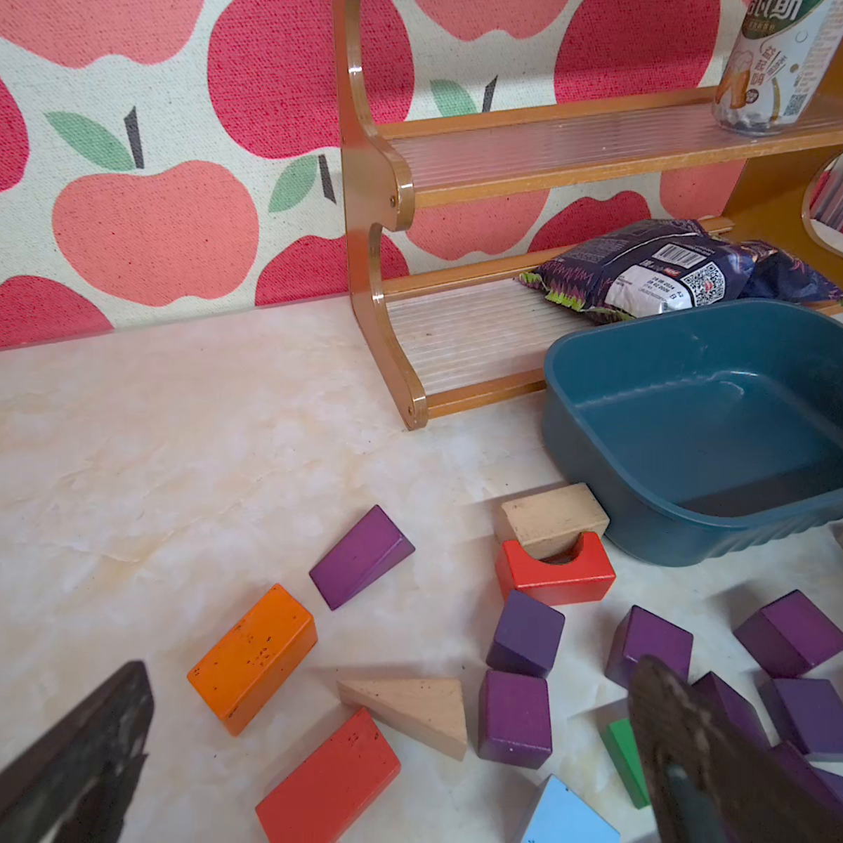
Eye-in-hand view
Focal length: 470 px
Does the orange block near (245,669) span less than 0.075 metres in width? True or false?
true

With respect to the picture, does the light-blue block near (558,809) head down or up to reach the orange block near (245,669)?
up

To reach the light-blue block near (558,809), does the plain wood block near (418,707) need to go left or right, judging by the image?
right

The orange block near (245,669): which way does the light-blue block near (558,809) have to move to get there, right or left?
left

